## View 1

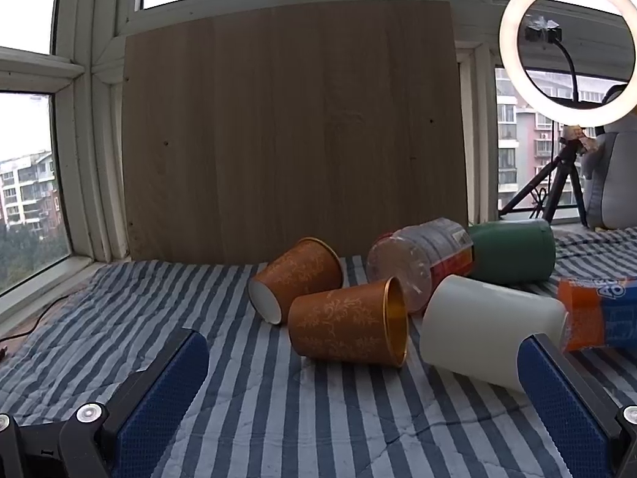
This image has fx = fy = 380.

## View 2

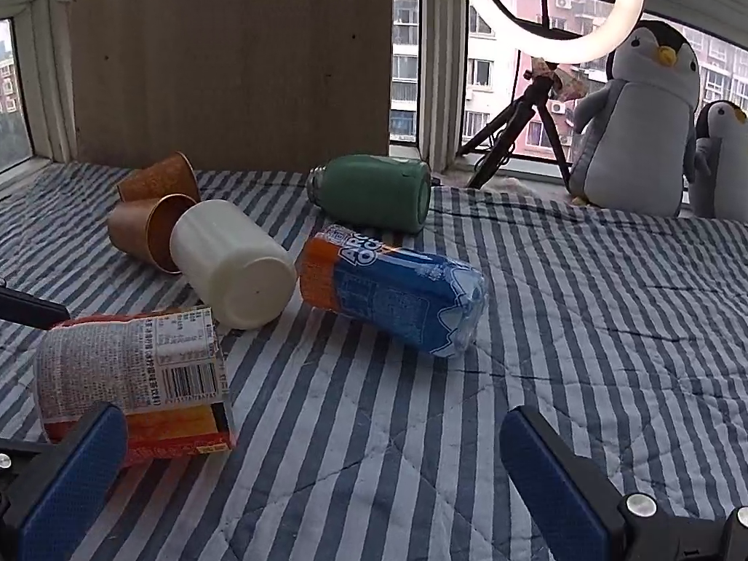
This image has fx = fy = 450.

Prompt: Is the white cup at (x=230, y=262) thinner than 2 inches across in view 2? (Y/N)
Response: N.

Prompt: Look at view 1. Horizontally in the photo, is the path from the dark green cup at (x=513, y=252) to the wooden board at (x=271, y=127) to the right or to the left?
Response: Left.

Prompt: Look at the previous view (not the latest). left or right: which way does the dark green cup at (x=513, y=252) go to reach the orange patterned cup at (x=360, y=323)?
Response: Left.

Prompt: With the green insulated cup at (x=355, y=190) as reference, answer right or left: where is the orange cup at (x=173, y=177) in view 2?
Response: Left.

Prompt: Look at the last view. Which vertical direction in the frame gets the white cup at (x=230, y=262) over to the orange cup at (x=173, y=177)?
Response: Up.

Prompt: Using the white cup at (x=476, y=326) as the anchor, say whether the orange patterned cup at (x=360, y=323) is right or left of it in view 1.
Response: Left.

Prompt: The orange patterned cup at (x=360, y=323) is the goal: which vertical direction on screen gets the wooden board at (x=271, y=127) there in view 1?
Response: Down.

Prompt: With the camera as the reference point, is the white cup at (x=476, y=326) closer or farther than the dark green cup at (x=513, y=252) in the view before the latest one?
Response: Closer.

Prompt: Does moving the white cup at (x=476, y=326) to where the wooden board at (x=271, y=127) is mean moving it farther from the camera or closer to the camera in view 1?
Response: Farther.

